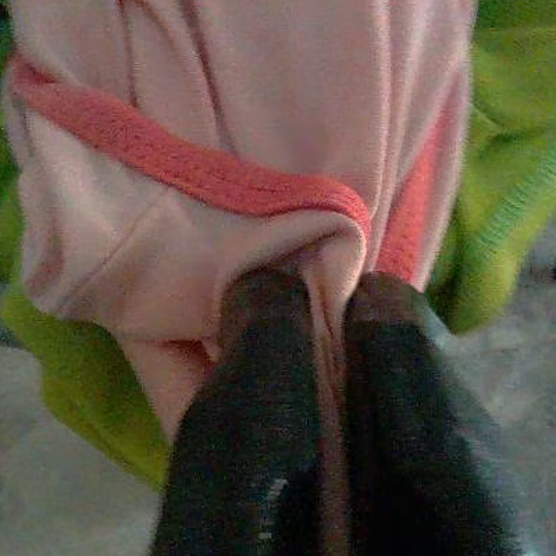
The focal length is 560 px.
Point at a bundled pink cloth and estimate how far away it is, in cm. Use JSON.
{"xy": [231, 106], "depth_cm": 11.0}
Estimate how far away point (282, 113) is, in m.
0.106
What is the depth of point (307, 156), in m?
0.103
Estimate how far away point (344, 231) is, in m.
0.091
